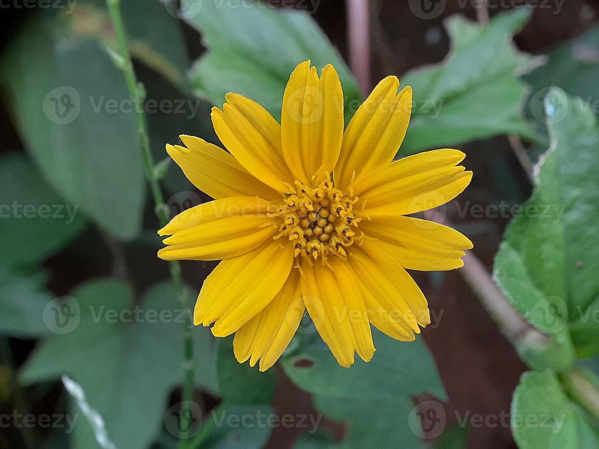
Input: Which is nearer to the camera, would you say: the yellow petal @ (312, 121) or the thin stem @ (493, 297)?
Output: the yellow petal
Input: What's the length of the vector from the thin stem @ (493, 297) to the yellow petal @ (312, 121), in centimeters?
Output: 4.1 cm
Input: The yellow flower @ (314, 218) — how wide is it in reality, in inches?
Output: 1.2 in
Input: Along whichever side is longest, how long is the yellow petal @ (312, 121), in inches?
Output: 0.5 in
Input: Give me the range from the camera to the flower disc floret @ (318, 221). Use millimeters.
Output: 78 mm
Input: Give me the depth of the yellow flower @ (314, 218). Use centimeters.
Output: 7.8 cm
